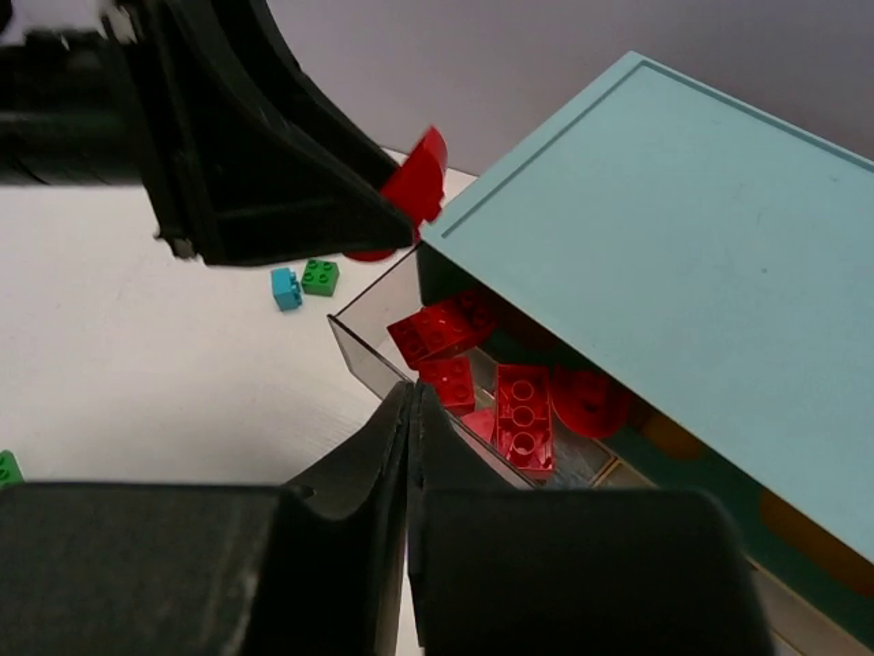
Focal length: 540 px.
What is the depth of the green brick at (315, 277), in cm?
58.8
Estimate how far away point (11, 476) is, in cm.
47.5
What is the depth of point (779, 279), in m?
0.293
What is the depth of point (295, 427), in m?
0.500
